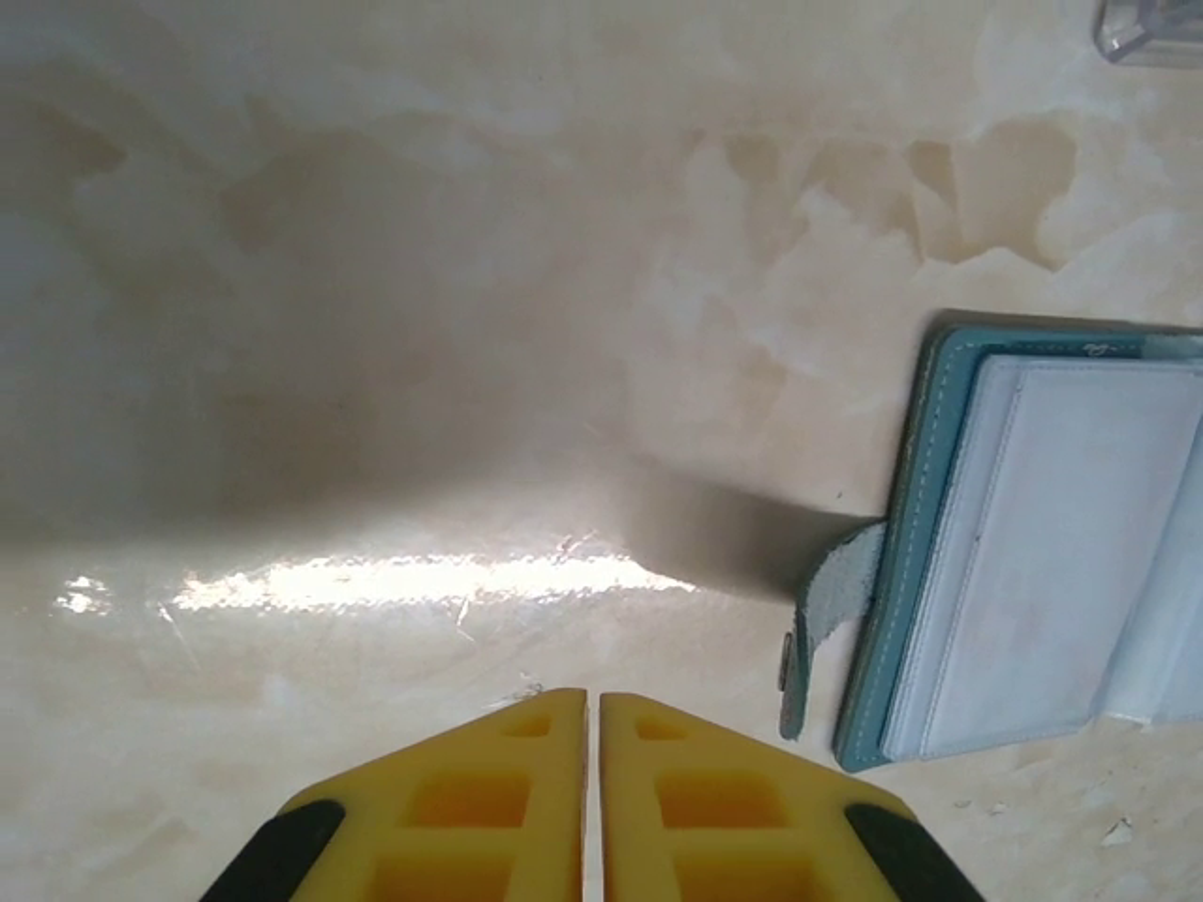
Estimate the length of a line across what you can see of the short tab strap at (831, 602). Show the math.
Real size ≈ 4.2 cm
Edge pixels: (782, 694), (876, 519)
Size in pixels = √((876 - 782)² + (694 - 519)²) = 199 px
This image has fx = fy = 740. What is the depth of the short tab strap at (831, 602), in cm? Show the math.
Depth = focal length × real size / size in pixels = 740 × 4.2 / 199 = 15.6 cm
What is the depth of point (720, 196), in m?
0.120
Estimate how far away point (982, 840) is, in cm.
20.9
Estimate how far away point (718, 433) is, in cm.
13.5
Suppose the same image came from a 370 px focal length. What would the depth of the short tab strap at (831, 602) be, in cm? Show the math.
Depth = focal length × real size / size in pixels = 370 × 4.2 / 199 = 7.8 cm
